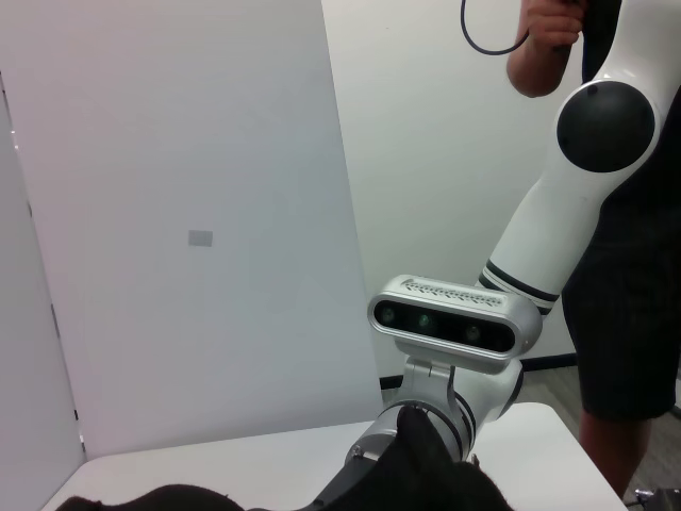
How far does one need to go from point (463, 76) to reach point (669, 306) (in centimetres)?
156.8

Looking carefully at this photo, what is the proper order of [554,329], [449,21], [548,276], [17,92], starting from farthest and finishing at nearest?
1. [554,329]
2. [449,21]
3. [17,92]
4. [548,276]

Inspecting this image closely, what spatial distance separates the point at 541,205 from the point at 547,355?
2796 mm

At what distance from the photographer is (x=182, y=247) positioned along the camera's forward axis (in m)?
0.832

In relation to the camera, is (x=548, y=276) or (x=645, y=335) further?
(x=645, y=335)

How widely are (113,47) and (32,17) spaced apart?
0.100 meters

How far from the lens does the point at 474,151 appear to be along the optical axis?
8.431ft

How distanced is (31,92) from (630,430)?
1189 mm

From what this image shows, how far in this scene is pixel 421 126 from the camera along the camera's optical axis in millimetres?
2529

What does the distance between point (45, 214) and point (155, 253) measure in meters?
0.143

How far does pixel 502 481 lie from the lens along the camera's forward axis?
63.4 centimetres

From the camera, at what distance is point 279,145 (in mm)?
822

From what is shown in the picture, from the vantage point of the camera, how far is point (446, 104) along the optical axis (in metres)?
2.518

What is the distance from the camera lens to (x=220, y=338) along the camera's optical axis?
2.790 feet

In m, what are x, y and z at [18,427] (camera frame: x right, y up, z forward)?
(-0.347, -0.186, 0.722)

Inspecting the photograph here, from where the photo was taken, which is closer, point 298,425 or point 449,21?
point 298,425

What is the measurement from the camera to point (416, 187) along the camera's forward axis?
102.03 inches

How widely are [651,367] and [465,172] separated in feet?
4.911

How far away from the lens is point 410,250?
2.659 metres

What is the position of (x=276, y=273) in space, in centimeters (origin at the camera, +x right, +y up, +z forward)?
(-7.5, -1.9, 84.3)

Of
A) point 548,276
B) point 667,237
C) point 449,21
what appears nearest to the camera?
point 548,276

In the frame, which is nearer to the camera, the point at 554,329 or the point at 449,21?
the point at 449,21

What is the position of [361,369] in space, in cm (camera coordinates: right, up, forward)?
(3.7, -14.9, 86.8)
